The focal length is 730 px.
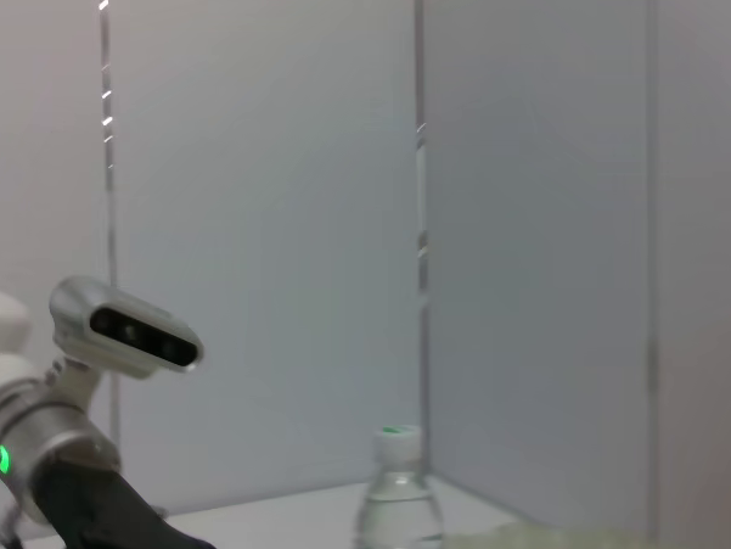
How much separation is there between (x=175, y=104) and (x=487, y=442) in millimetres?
548

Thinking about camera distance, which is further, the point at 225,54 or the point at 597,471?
the point at 225,54

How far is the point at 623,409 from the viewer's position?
0.688 m

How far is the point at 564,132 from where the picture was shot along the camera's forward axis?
29.39 inches

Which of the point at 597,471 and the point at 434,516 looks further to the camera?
the point at 597,471

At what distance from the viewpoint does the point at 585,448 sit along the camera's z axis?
733mm

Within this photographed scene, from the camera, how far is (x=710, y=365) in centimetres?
60.0

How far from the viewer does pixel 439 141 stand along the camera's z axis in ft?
3.164

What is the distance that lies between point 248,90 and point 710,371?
608 mm

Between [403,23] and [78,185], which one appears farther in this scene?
[403,23]

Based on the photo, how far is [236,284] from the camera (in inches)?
35.68

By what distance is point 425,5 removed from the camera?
988 mm

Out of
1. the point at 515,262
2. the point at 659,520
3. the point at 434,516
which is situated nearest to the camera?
the point at 434,516

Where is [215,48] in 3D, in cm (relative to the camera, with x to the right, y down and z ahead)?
(-18.0, -27.3, 89.5)

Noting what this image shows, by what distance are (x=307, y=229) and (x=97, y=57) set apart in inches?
12.26

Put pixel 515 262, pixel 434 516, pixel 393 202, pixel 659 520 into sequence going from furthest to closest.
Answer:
pixel 393 202, pixel 515 262, pixel 659 520, pixel 434 516

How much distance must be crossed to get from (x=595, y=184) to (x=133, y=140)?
51.5 cm

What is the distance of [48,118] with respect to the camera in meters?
0.820

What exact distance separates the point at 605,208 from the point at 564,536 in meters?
0.299

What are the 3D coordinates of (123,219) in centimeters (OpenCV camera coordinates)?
(-27.8, -6.3, 85.3)

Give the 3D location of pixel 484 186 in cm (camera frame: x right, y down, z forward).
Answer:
(14.2, -10.5, 87.6)

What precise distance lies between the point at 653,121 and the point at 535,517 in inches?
17.12

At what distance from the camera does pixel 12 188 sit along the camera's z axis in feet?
2.647
